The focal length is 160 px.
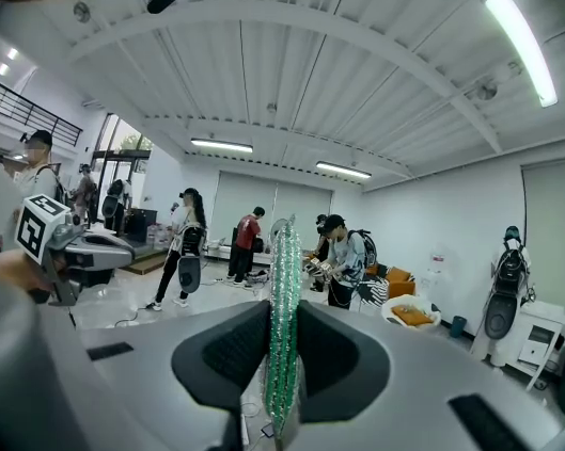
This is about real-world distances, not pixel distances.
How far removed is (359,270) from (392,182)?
10.248 feet

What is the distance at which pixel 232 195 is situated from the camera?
4676 millimetres

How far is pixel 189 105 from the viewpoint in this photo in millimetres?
1986

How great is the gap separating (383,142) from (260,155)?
113.93 inches

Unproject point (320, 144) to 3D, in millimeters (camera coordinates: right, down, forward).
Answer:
(694, -1479, 2680)

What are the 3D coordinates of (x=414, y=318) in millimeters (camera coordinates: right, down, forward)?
(1752, 1254, 1588)

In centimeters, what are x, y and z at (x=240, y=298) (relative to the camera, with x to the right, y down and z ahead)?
(-72.1, 125.1, 259.5)

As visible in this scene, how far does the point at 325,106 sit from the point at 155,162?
5.197m

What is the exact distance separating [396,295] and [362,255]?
6.555 ft

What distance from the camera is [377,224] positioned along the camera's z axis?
409.2cm

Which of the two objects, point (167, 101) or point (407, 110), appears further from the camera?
point (167, 101)

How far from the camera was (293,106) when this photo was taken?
1919mm

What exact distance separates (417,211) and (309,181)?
302.4 cm

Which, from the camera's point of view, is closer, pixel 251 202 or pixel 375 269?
pixel 375 269

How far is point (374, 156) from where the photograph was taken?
277.8 centimetres

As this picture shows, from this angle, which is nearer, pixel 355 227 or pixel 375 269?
pixel 375 269

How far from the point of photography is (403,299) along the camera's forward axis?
84.50 inches

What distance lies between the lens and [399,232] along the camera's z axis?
10.627 feet

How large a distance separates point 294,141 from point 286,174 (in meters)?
2.048

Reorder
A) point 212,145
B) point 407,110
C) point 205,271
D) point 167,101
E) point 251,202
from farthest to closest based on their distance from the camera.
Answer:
point 251,202 → point 205,271 → point 212,145 → point 167,101 → point 407,110

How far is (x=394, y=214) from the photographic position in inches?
137.01

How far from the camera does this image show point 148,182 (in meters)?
4.155

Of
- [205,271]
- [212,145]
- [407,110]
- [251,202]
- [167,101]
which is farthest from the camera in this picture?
[251,202]
